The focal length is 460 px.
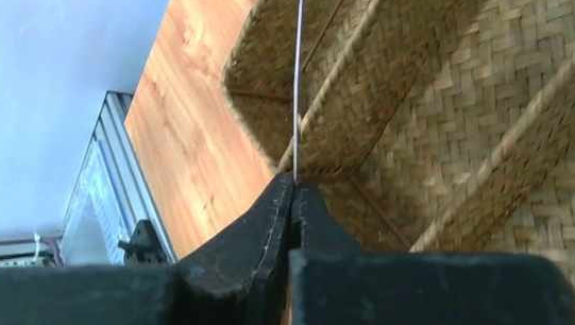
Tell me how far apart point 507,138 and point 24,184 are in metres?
0.68

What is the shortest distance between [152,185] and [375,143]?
0.32m

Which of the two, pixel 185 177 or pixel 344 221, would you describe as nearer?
pixel 344 221

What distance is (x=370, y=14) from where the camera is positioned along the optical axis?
0.642 ft

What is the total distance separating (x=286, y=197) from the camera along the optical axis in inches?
4.92

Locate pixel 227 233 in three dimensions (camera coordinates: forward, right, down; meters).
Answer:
(0.099, -0.012, 0.015)

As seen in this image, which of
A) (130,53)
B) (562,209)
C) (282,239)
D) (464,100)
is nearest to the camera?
(282,239)

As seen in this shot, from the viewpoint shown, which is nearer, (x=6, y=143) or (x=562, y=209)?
(x=562, y=209)

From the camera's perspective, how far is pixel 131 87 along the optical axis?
630 mm

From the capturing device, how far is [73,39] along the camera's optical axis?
0.54m

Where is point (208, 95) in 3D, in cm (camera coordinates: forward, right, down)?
(42.2, -7.2, -6.3)

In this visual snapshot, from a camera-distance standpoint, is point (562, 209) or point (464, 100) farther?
point (464, 100)

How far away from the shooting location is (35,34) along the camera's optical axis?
51.6 cm

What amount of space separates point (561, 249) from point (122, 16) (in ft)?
1.70

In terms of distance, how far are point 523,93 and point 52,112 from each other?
0.57 metres

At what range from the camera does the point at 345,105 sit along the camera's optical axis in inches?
9.04

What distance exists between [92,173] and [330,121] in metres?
0.51

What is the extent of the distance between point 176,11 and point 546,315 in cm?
49.9

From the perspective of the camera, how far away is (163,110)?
49.6 centimetres

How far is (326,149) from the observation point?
9.76 inches

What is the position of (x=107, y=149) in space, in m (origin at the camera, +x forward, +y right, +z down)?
(0.615, -0.236, -0.019)

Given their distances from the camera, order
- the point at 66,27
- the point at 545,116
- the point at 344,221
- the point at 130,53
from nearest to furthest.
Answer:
the point at 545,116, the point at 344,221, the point at 66,27, the point at 130,53

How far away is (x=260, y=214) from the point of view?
0.366 feet
